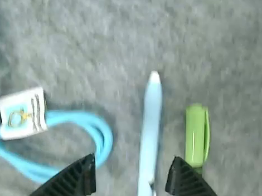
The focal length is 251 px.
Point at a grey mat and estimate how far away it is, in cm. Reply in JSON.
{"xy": [101, 36], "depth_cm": 15.9}
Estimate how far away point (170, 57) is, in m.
0.164
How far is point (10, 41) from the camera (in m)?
0.157
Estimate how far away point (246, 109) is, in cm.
17.4
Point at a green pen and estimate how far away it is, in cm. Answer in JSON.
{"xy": [196, 134], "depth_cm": 16.5}
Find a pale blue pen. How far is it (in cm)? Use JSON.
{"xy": [148, 146], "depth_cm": 17.5}
